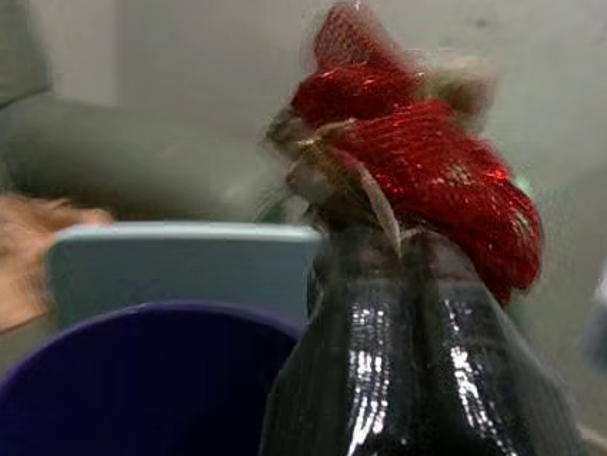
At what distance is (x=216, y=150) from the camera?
99.1 cm

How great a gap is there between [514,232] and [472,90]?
0.04 m

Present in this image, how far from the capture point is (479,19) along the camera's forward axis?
1056mm

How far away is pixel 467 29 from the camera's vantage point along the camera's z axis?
107.2cm

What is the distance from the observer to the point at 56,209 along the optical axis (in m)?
0.97

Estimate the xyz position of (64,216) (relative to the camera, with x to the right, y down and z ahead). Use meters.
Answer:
(-0.374, -0.019, 0.947)

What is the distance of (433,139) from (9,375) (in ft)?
1.39

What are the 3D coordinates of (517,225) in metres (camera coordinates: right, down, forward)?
(0.038, -0.001, 0.100)

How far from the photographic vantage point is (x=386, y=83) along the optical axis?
111 millimetres

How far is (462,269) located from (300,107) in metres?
0.05

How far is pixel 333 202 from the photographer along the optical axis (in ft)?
0.34

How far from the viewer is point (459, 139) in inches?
4.23

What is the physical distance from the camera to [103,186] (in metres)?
0.98

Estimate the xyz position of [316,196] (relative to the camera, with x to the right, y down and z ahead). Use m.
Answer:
(0.002, -0.006, 0.105)

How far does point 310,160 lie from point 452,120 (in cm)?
3.1

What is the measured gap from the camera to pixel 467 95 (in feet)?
0.41

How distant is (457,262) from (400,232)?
1.5 cm
